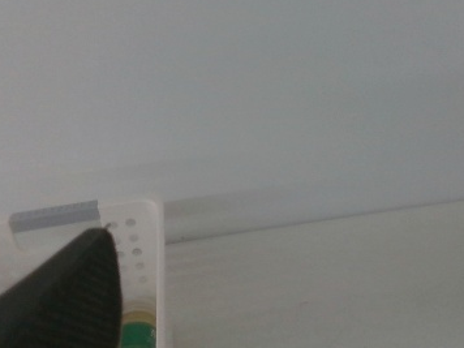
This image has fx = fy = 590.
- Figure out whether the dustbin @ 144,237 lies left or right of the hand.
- left
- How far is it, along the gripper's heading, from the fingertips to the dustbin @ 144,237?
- Roughly 13.8 in ahead of the tips.
